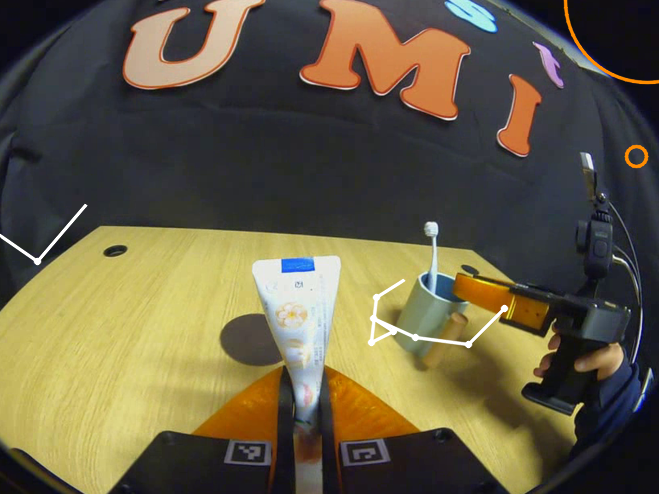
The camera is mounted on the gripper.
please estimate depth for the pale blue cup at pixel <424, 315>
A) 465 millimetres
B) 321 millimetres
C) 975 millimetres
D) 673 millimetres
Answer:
B) 321 millimetres
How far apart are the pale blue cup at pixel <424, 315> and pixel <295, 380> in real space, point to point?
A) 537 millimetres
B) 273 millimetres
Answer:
B) 273 millimetres
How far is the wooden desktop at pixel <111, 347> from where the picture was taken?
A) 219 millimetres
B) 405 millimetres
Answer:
A) 219 millimetres
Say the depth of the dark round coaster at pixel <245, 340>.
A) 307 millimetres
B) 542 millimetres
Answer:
A) 307 millimetres
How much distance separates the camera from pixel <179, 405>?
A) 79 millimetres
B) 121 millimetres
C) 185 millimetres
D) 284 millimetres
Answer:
C) 185 millimetres
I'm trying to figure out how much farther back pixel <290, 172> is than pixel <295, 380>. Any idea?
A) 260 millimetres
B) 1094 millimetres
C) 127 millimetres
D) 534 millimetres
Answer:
D) 534 millimetres
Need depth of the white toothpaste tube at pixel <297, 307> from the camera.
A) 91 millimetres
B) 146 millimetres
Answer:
A) 91 millimetres
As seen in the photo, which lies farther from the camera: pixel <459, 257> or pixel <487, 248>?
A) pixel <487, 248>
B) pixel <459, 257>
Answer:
A) pixel <487, 248>
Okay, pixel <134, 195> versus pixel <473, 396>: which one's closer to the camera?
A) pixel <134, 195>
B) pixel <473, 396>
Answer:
B) pixel <473, 396>
